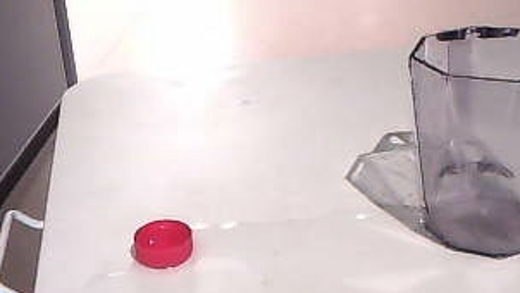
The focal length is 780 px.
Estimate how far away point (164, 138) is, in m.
0.597
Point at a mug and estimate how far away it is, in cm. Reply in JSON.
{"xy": [489, 140], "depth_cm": 38.7}
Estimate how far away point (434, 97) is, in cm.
39.3
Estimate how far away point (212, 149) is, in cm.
57.3
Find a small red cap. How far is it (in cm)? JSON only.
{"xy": [166, 245], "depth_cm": 44.1}
